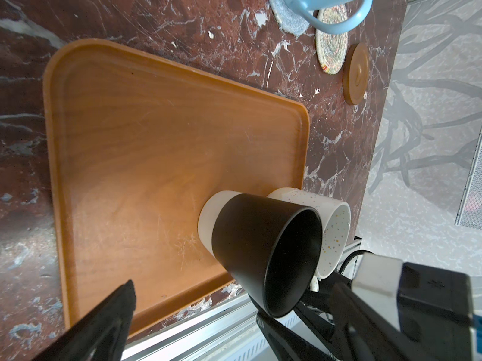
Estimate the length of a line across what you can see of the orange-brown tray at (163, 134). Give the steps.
True size: about 22.4 cm
Edge pixels: (152, 324), (180, 64)
Apparent size = sqrt((180 - 152)^2 + (324 - 64)^2) = 262 px
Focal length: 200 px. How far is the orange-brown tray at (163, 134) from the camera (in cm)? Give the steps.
Distance from the camera = focal length * true size / apparent size = 200 * 22.4 / 262 = 17.1 cm
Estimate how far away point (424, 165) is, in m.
0.591
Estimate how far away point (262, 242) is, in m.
0.152
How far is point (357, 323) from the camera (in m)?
0.075
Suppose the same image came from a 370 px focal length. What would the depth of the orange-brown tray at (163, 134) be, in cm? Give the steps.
Distance from the camera = focal length * true size / apparent size = 370 * 22.4 / 262 = 31.6 cm
